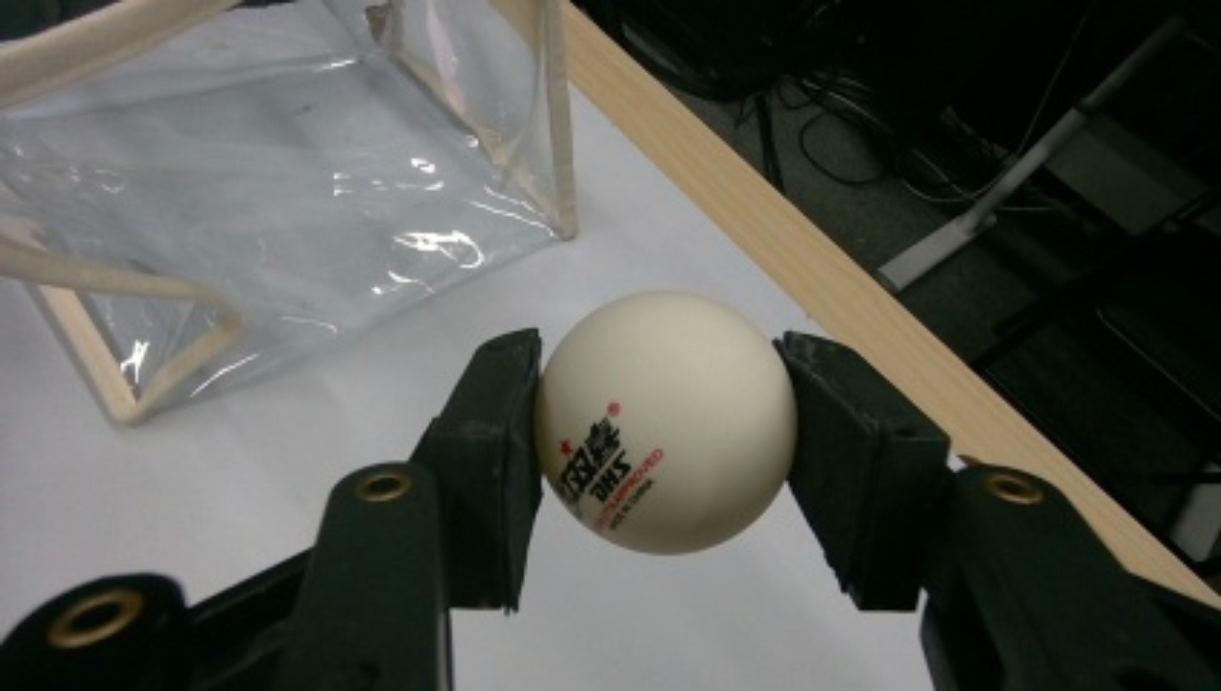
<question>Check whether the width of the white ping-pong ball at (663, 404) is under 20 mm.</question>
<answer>Nope</answer>
